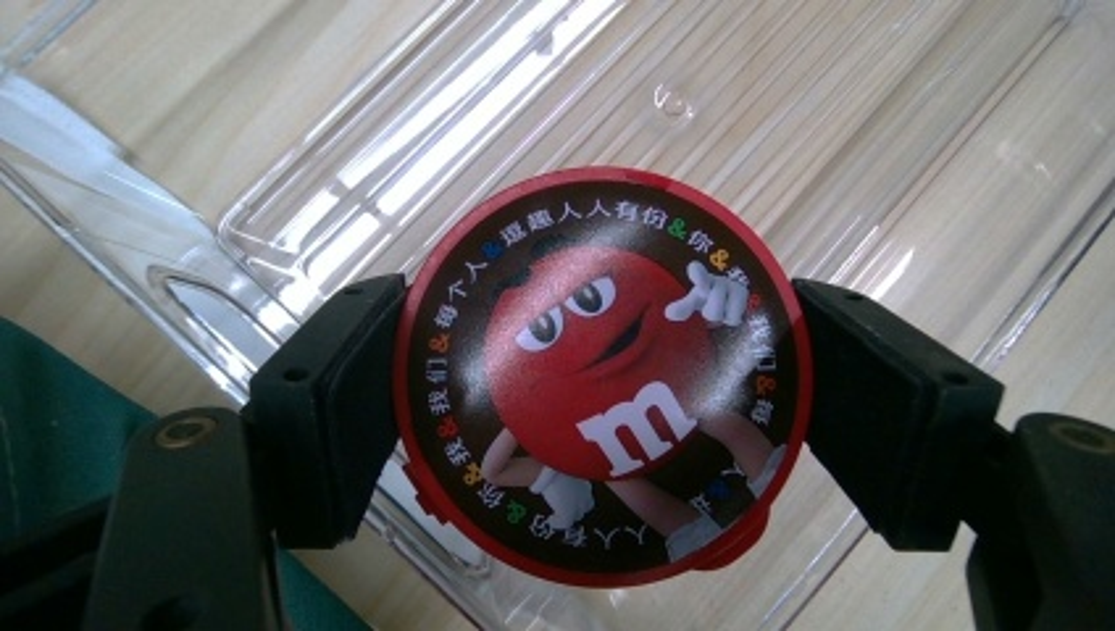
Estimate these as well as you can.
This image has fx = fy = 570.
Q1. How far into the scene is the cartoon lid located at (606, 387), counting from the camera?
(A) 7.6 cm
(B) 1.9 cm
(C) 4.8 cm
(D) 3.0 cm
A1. (A)

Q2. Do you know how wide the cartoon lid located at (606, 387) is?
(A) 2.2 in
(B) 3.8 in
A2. (A)

